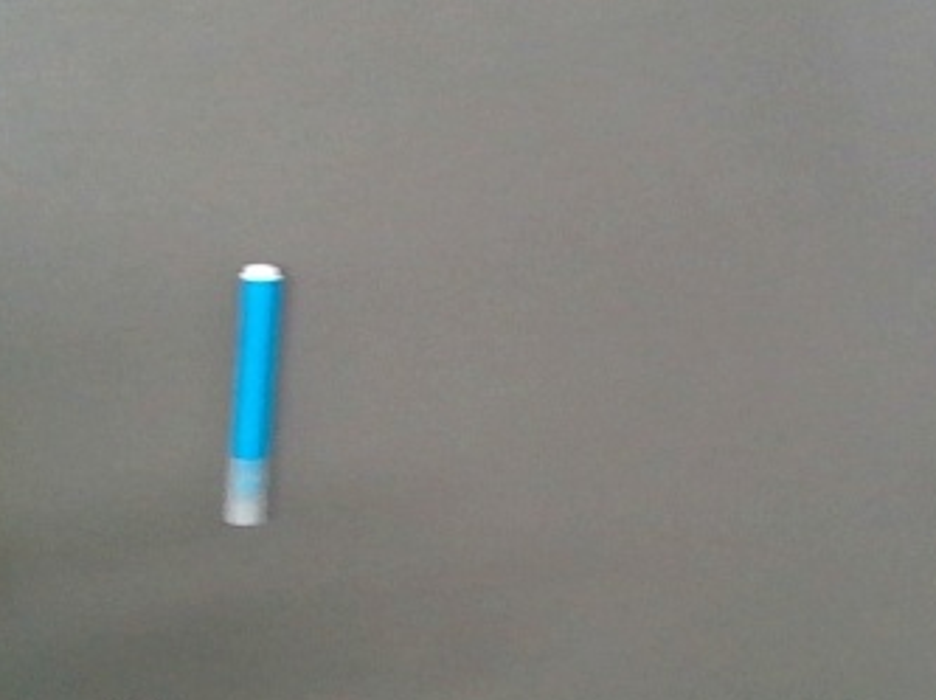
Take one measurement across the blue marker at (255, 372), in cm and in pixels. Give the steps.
True size: about 13.6 cm
Edge pixels: (244, 525), (263, 264)
Size in the image = sqrt((263 - 244)^2 + (525 - 264)^2) = 262 px
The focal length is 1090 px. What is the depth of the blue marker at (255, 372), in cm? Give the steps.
Depth = focal length * true size / size in the image = 1090 * 13.6 / 262 = 56.6 cm
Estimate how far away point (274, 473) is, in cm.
55.1
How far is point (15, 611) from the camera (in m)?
0.57
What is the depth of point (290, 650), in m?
0.57
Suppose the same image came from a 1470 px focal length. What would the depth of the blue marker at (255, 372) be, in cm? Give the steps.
Depth = focal length * true size / size in the image = 1470 * 13.6 / 262 = 76.3 cm
